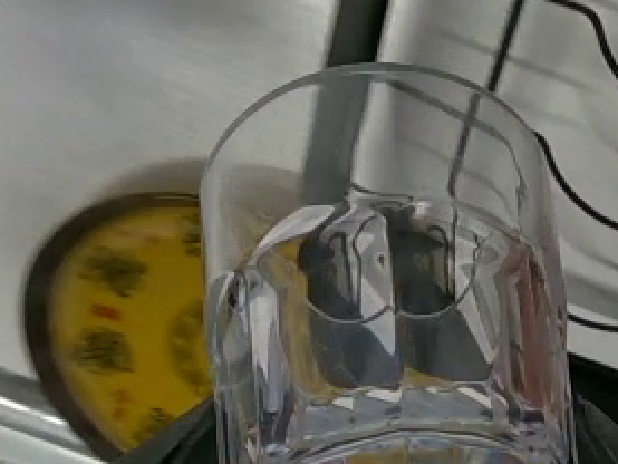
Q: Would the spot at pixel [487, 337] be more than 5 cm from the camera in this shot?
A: yes
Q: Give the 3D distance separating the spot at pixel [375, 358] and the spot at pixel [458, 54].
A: 13.9 cm
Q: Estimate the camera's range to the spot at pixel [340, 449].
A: 11.2 cm
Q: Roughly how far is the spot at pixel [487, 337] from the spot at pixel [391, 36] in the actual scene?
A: 13.6 cm
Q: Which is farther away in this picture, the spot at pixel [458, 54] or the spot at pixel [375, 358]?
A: the spot at pixel [458, 54]
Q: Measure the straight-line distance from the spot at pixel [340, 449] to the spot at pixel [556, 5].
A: 14.9 cm
